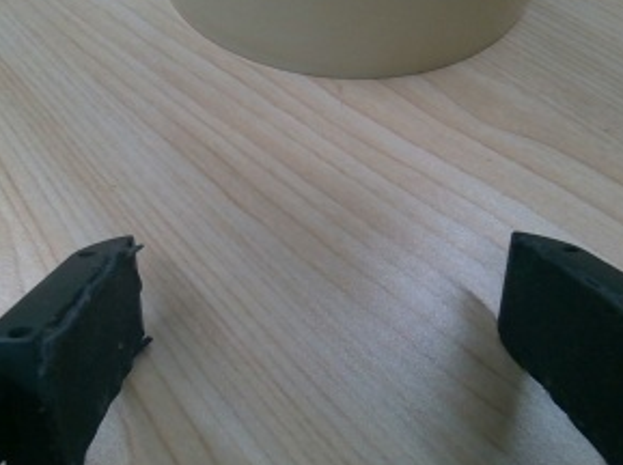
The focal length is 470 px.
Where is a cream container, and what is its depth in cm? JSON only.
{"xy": [354, 18], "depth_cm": 12.1}
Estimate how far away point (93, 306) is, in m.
0.069
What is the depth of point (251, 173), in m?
0.123
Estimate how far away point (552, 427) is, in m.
0.093
